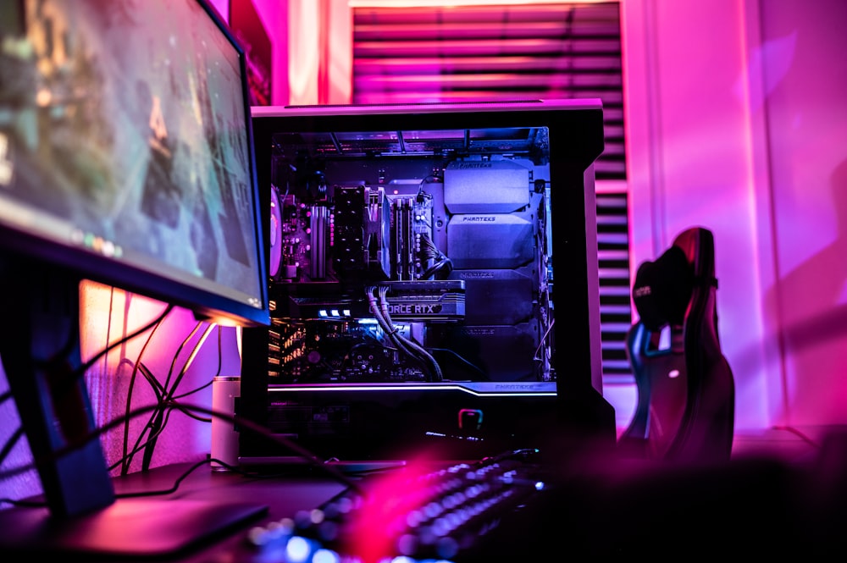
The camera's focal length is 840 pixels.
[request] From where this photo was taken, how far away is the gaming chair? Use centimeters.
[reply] 243 cm
